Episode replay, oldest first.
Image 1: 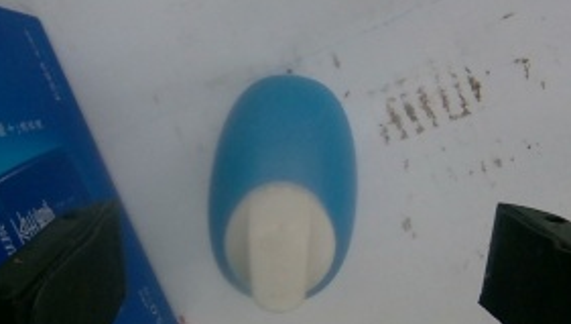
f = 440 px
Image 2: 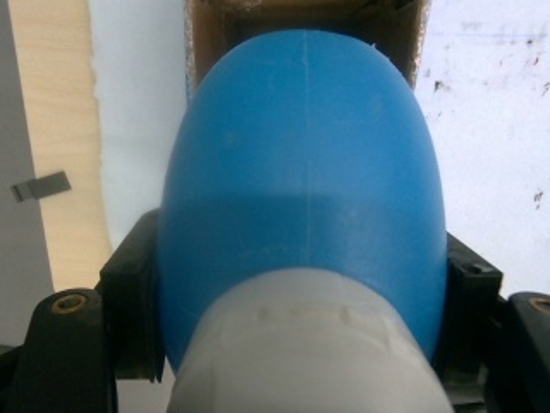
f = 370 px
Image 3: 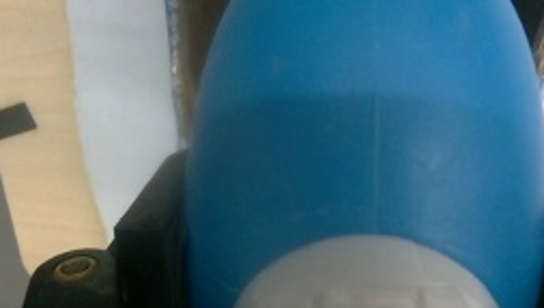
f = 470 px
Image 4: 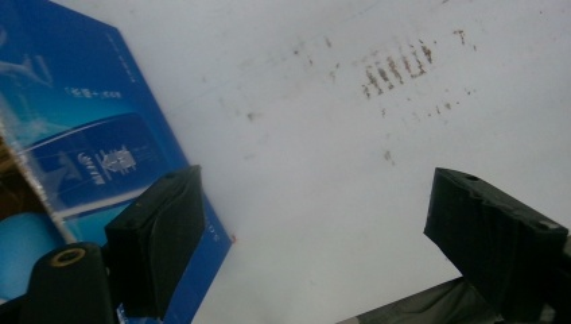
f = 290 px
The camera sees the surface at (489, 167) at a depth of 0.297 metres.
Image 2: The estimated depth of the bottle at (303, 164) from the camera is 0.070 metres.
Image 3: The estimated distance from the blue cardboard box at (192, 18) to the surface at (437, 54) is 0.083 metres.
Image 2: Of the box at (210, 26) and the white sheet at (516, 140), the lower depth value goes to the box.
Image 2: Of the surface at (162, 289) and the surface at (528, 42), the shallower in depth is the surface at (162, 289).
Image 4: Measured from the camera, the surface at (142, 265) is 0.065 metres away.
